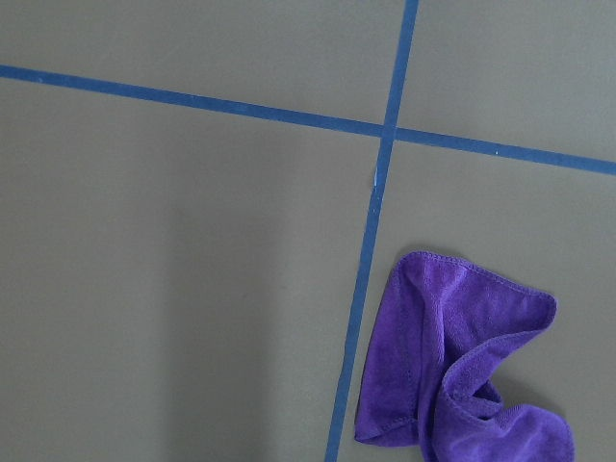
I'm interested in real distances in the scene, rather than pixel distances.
Going straight from the spot at pixel [385, 275] to the spot at pixel [403, 47] covers 0.18 m.
The camera's distance to the spot at pixel [113, 35] comes out to 0.36 m.
From the viewpoint of this photo, the spot at pixel [75, 357] is 0.37 m away.
The spot at pixel [208, 311] appears at a camera distance of 0.37 m.
In camera coordinates, the spot at pixel [403, 47] has a depth of 0.35 m.
From where the picture was taken, the spot at pixel [84, 354] is about 0.37 m away.
The range from the camera to the spot at pixel [404, 329] is 0.36 m.
